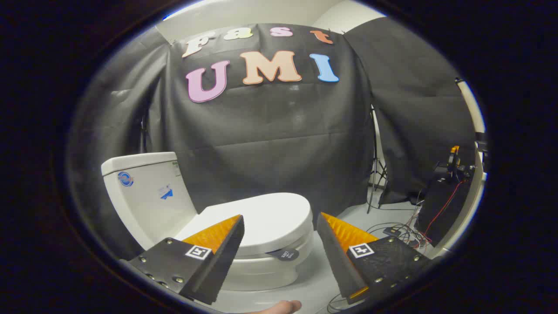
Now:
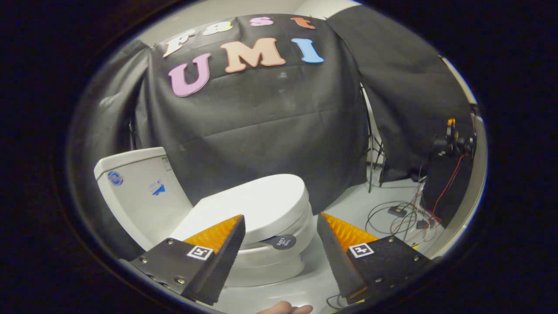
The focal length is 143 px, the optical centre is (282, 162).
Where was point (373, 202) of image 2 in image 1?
[370, 222]
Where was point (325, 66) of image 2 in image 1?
[339, 86]
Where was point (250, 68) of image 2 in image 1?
[266, 82]
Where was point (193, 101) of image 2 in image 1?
[208, 109]
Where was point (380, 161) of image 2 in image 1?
[382, 183]
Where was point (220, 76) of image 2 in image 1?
[237, 86]
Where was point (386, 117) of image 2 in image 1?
[392, 141]
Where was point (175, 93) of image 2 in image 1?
[191, 97]
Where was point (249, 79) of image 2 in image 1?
[265, 93]
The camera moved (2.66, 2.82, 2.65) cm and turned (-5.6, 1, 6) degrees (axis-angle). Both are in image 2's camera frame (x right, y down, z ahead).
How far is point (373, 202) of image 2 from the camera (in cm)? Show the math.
In image 1: (370, 222)
Lens distortion: too large to triangulate
Estimated depth: about 78.3 cm
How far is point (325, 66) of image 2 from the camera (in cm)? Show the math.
In image 1: (339, 86)
Lens distortion: too large to triangulate
Estimated depth: about 70.2 cm
